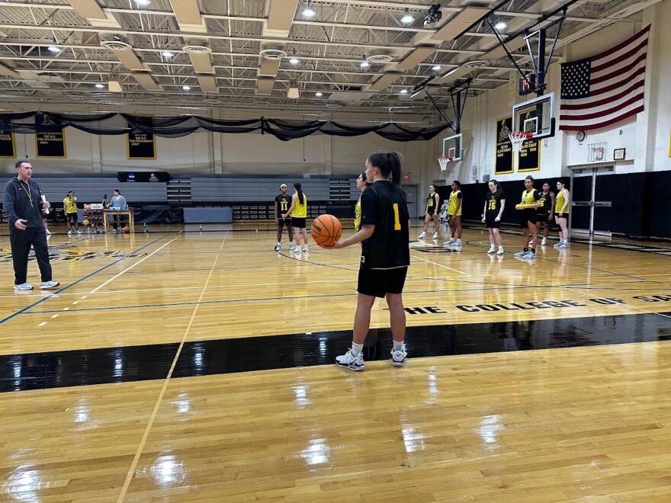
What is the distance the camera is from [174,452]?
2.21 meters

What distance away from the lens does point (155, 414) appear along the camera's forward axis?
2.60 metres

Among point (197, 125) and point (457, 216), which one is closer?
point (457, 216)

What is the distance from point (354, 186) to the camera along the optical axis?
24.0m

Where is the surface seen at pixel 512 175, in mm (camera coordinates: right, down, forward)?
(7036, -3024, 17922)

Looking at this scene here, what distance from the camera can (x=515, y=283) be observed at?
256 inches

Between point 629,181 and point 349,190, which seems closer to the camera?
point 629,181

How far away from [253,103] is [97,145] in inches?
313

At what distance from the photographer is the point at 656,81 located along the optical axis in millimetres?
11836

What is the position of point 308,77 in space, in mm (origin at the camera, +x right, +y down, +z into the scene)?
(-1071, -6896, 17797)

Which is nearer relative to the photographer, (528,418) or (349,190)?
(528,418)

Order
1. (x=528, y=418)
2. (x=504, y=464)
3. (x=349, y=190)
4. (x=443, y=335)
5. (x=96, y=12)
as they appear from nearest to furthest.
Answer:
(x=504, y=464) → (x=528, y=418) → (x=443, y=335) → (x=96, y=12) → (x=349, y=190)

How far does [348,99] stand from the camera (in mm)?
20562

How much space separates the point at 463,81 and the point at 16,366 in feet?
58.2

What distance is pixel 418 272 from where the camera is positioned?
7574 millimetres

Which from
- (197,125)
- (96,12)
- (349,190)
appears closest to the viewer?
(96,12)

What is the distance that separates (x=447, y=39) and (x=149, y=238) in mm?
10810

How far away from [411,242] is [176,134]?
10864mm

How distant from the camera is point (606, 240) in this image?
12.9 metres

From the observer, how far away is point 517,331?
419cm

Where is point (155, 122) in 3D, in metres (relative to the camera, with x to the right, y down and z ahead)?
(-7.37, -5.28, 18.38)

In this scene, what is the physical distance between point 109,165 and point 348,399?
23.1m

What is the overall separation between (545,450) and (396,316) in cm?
131
